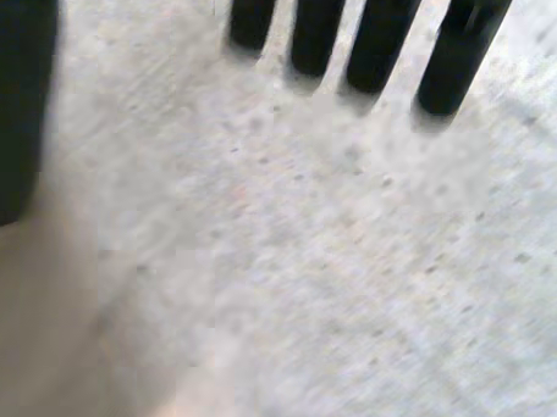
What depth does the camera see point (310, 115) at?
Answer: 505 mm
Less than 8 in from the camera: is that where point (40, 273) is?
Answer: no
